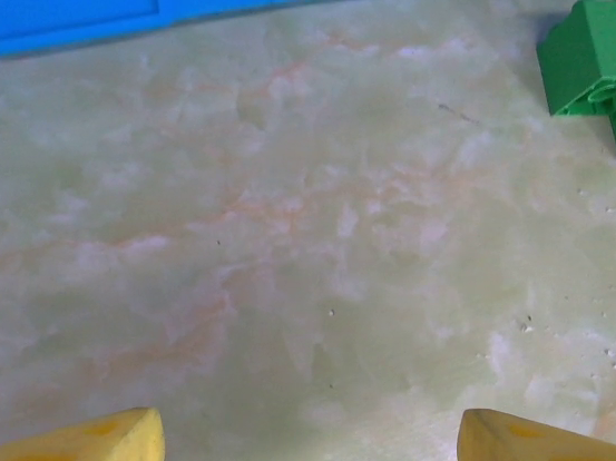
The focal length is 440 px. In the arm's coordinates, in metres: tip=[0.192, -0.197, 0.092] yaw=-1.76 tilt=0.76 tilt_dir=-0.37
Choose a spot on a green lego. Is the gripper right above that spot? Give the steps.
Green lego: pixel (598, 58)
Going straight down, the gripper lands at: (278, 388)
Offset right in the image ≈ 0.130 m
Offset up in the image ≈ 0.137 m
Image right, in the arm's axes = (cos(yaw), sin(yaw)) = (cos(-1.76), sin(-1.76)) = (-0.188, -0.982)
Image up, in the arm's axes = (-sin(yaw), cos(yaw)) = (0.982, -0.188)
Move = offset right * image right + offset up * image up = 0.130 * (-0.188, -0.982) + 0.137 * (0.982, -0.188) = (0.110, -0.153) m
New position = tip + move = (0.192, -0.197) + (0.110, -0.153) = (0.302, -0.350) m
Distance to move = sqrt(0.110^2 + (-0.153)^2) = 0.188 m
Lined up (within 0.02 m)? 0.188 >= 0.02, so no
